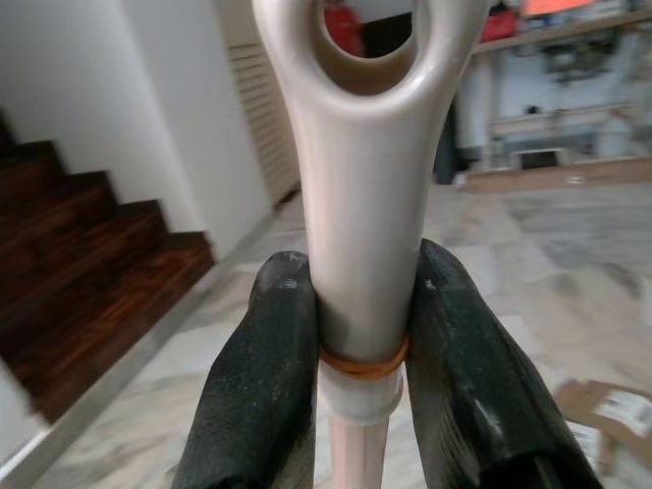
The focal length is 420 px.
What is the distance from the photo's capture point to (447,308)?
0.07 meters

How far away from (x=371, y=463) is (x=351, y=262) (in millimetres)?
86

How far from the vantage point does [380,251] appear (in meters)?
0.07

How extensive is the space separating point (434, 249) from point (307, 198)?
0.04 m

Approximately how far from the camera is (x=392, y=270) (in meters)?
0.07

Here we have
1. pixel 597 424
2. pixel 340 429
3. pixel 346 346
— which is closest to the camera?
pixel 346 346

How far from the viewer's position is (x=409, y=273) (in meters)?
0.08

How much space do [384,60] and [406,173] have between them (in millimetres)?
18

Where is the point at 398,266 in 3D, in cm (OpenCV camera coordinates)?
(1.3, 0.4, 7.4)

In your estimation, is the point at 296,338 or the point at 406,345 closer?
the point at 296,338

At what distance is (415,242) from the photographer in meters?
0.07

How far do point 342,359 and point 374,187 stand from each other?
40 millimetres

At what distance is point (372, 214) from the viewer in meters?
0.07

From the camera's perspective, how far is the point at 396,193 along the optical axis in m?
0.07

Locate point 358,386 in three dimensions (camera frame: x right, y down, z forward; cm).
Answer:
(0.7, 3.1, 9.2)

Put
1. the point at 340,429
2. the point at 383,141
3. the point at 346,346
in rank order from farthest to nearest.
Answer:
the point at 340,429 → the point at 346,346 → the point at 383,141

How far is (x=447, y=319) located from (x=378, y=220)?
2.1 cm

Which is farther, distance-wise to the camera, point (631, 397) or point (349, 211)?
point (631, 397)

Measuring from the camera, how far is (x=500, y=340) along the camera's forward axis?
0.217ft

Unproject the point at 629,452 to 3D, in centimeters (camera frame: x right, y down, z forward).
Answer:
(62.2, 42.8, 85.4)

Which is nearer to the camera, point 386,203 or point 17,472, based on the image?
point 386,203

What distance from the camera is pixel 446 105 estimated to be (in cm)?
6.3
